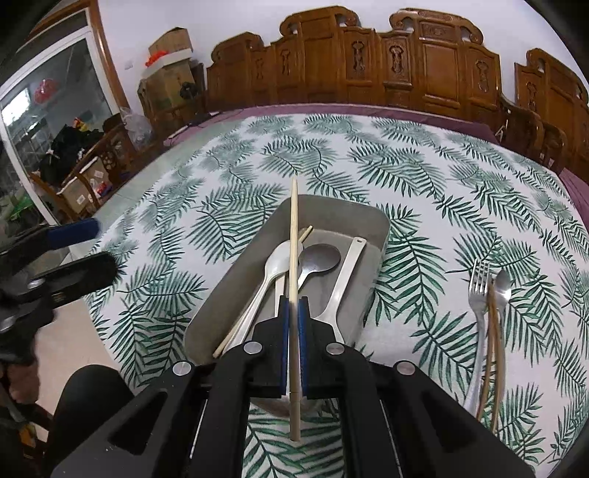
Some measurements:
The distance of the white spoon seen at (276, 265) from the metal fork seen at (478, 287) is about 232mm.
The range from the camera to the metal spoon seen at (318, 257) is 252mm.
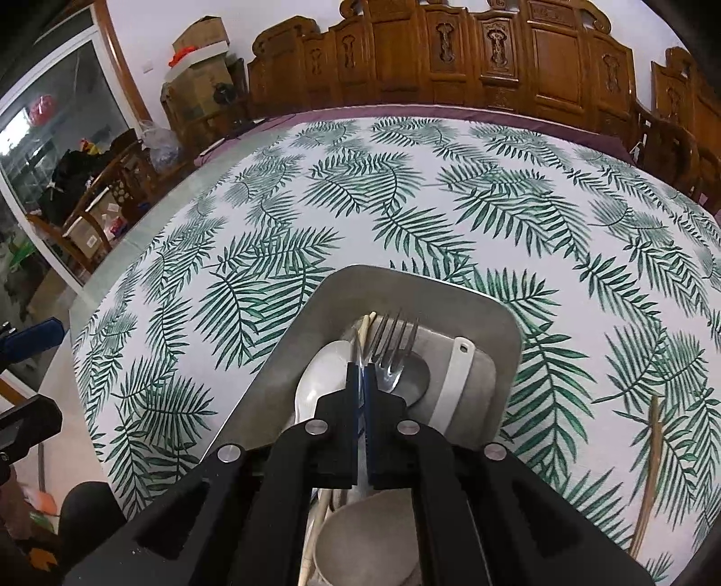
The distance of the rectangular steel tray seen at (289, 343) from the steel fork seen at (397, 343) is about 75mm.
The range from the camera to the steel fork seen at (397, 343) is 192mm.
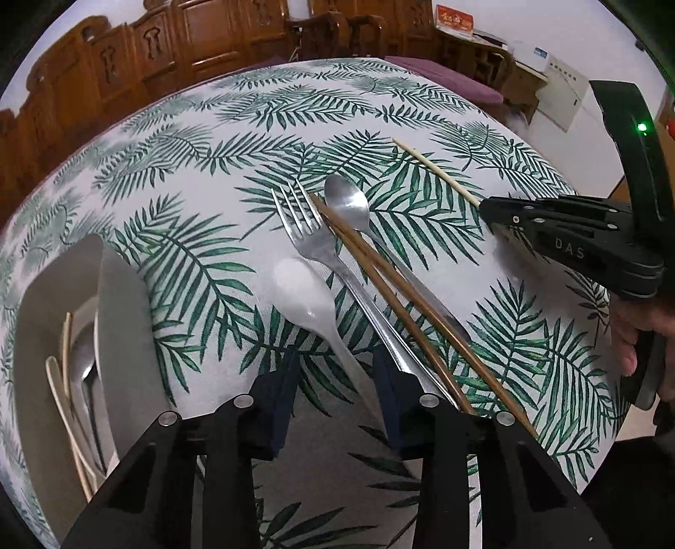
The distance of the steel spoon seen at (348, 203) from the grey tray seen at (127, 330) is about 155mm.
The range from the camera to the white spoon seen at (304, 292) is 133mm.
